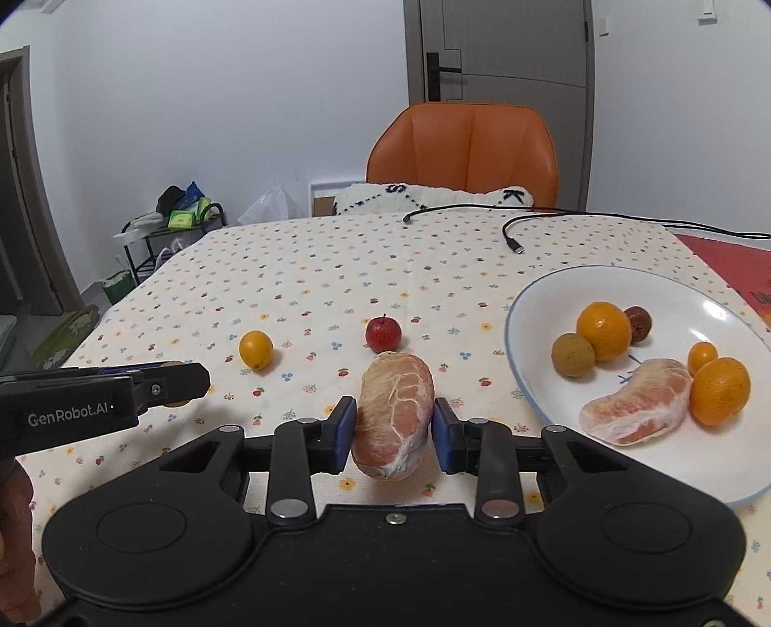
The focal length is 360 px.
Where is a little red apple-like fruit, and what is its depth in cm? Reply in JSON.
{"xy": [384, 332], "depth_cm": 23.7}
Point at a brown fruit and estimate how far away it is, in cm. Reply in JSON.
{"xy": [641, 320], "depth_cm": 21.0}
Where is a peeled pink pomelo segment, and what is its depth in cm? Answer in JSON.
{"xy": [651, 403], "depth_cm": 15.2}
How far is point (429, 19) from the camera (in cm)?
118.1
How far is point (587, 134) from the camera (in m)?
1.407
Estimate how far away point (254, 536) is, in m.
0.048
